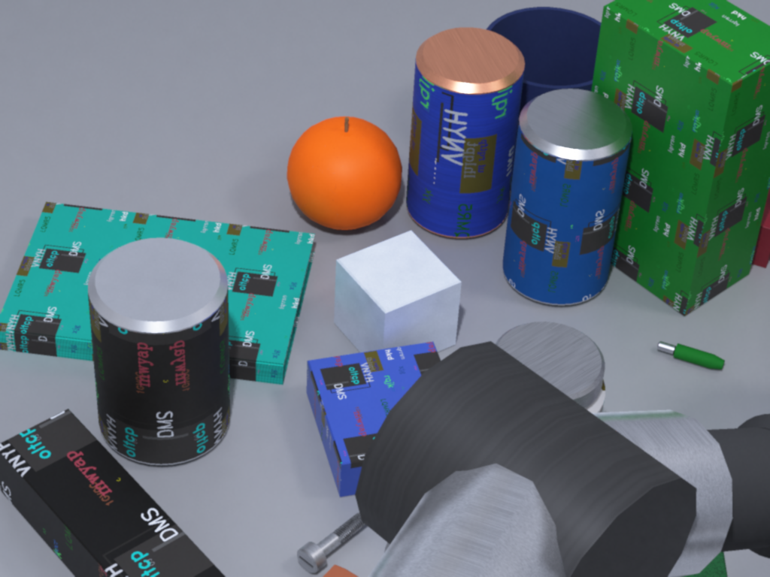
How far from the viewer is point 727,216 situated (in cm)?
113.7

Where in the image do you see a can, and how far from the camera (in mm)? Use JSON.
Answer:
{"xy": [463, 131], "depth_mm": 1154}

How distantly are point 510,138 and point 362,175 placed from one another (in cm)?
9.4

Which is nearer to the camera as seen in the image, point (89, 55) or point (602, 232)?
point (602, 232)

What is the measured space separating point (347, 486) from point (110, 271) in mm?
174

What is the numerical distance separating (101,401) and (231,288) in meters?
0.13

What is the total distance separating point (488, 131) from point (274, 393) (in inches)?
8.10

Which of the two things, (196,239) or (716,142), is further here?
(196,239)

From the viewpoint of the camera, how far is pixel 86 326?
112.0cm

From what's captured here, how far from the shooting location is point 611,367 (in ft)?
3.73

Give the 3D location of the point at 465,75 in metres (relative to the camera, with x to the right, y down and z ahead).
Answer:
(0.048, -0.127, 1.140)

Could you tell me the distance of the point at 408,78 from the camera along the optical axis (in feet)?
4.40

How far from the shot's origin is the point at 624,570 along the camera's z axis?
632 millimetres

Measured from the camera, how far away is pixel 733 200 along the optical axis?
1.13 meters

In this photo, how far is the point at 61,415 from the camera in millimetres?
1038

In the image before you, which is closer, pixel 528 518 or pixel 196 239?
pixel 528 518

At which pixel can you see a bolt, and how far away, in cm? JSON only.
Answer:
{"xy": [319, 551], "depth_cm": 100.6}

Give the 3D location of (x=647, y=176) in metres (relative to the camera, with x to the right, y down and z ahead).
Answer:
(0.156, -0.066, 1.141)

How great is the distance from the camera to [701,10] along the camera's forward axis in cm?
110.4
